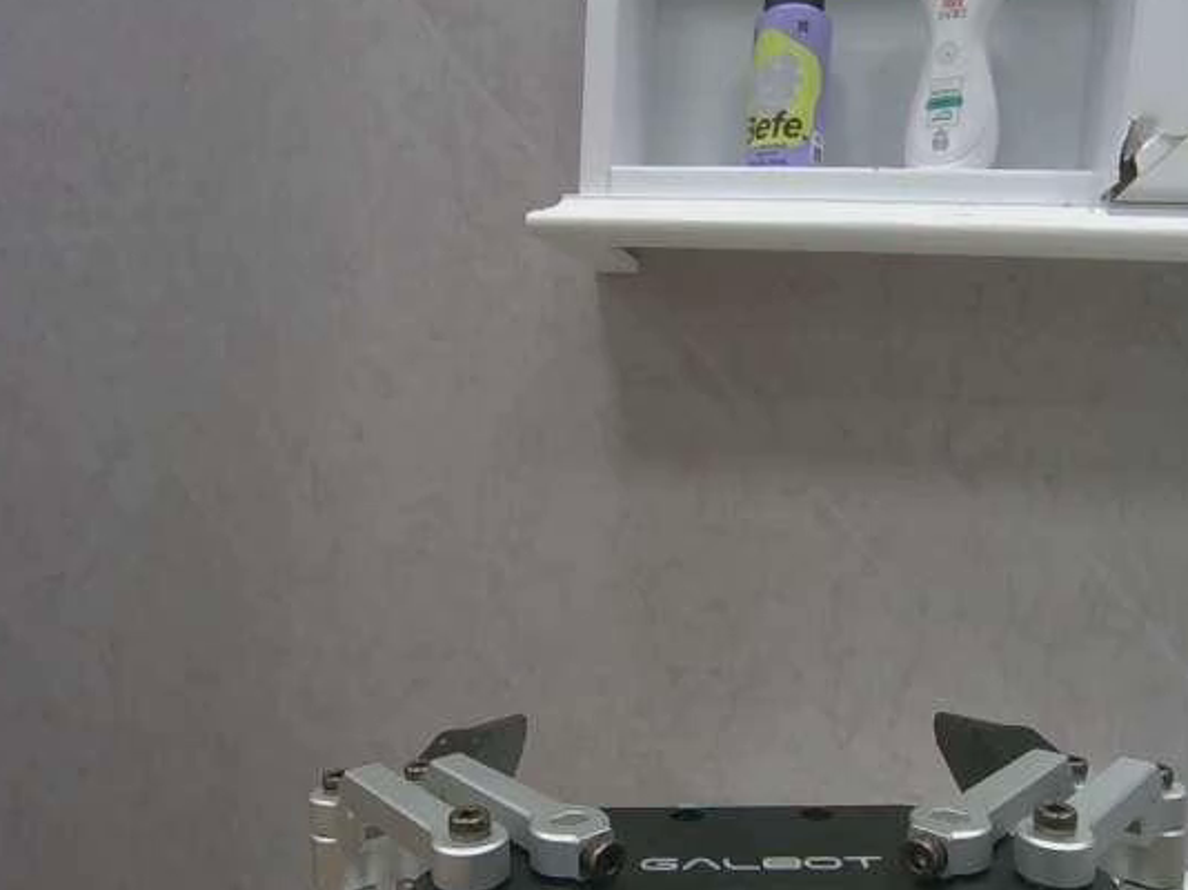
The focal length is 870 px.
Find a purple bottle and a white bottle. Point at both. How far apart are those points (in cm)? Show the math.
Purple bottle: pixel (788, 45), depth ≈ 45.7 cm
White bottle: pixel (953, 130), depth ≈ 44.2 cm
Gap in the image plane ≈ 9.8 cm
Depth gap = 45.7 - 44.2 = 1.5 cm
Straight-line distance = √(gap in the image plane² + depth gap²) = √(9.8² + 1.5²) = 9.9 cm
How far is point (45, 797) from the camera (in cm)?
69.1
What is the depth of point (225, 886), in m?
0.675
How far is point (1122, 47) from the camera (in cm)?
41.7
